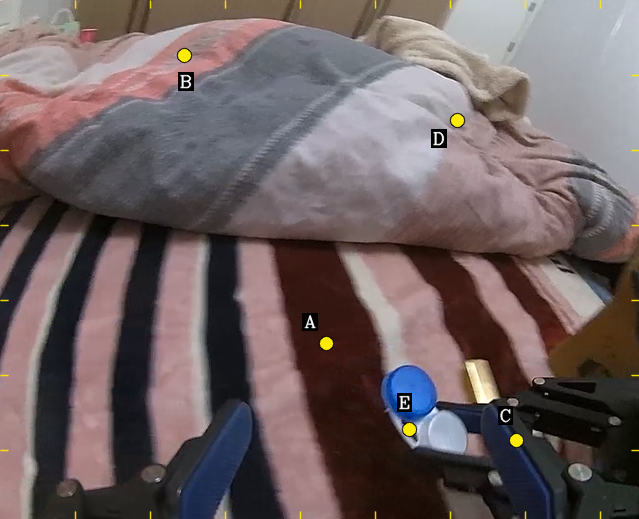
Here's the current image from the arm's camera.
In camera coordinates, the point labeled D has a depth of 493 mm.
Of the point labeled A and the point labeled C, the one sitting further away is the point labeled A.
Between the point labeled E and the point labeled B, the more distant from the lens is the point labeled B.
